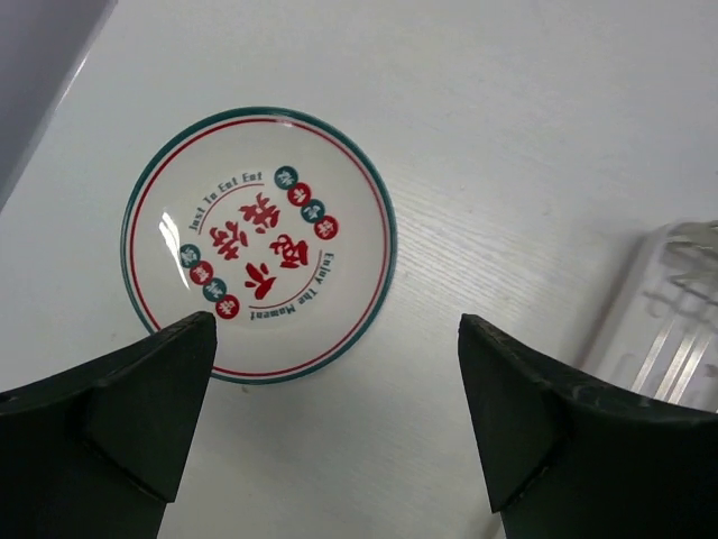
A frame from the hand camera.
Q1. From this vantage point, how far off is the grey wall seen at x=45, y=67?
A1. 0.364 metres

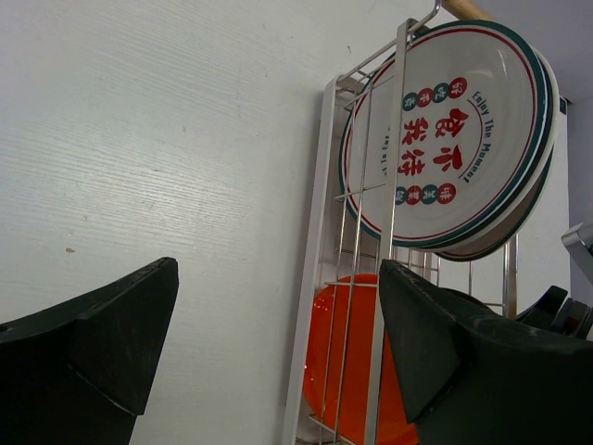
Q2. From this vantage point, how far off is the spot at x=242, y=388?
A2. 0.363 metres

